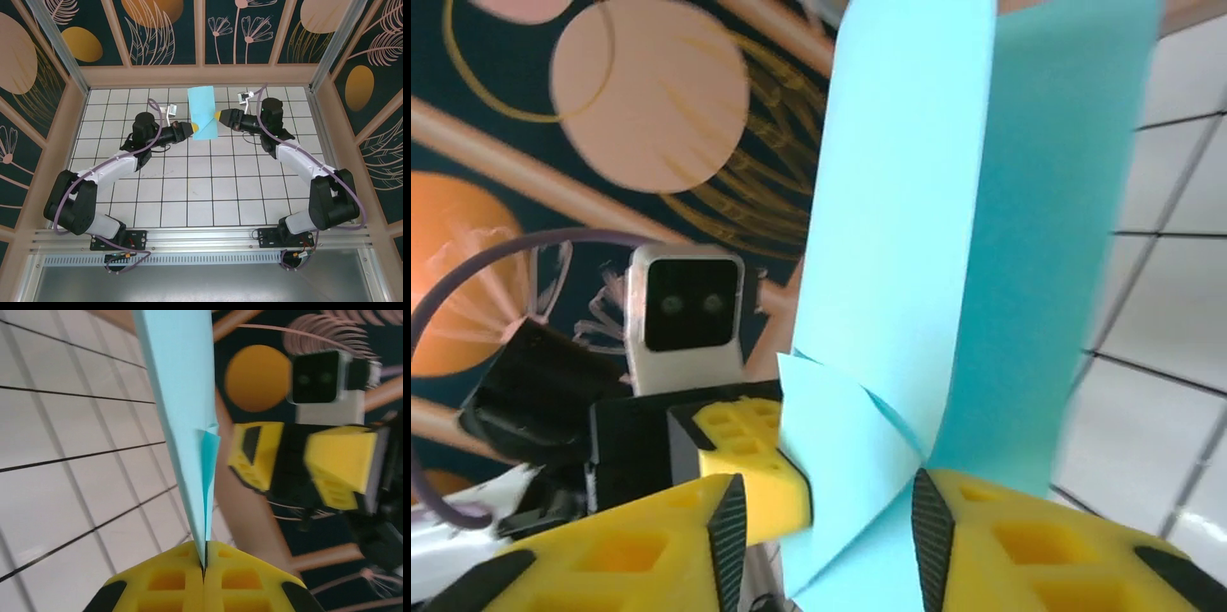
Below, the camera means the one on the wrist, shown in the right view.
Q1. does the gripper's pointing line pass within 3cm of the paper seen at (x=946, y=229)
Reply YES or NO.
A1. NO

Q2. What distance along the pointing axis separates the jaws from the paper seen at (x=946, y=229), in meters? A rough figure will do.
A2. 0.03m

